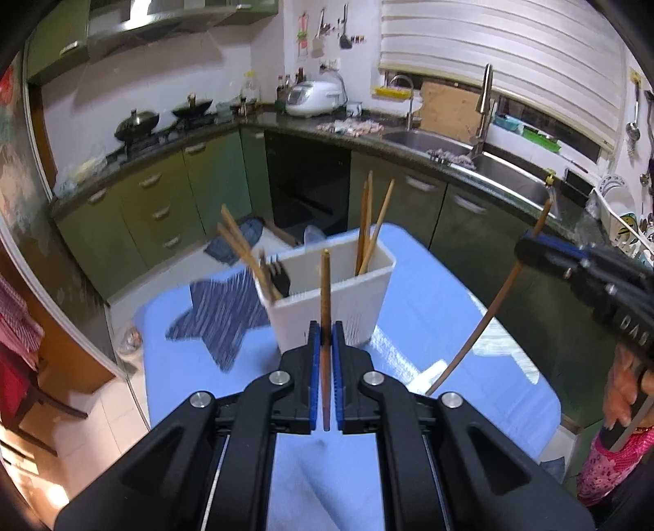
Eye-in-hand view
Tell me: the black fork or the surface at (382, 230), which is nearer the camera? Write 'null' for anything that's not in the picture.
black fork
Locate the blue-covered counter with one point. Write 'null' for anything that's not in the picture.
(436, 300)
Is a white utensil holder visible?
yes
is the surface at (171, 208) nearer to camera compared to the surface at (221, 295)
no
